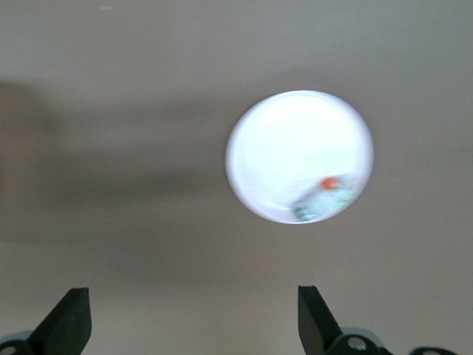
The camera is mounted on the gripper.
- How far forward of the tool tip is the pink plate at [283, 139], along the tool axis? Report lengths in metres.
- 0.325 metres
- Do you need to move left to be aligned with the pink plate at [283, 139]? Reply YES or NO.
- NO
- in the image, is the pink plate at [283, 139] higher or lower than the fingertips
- higher
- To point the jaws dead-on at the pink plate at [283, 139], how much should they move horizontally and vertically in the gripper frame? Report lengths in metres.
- right: 0.103 metres, up: 0.056 metres
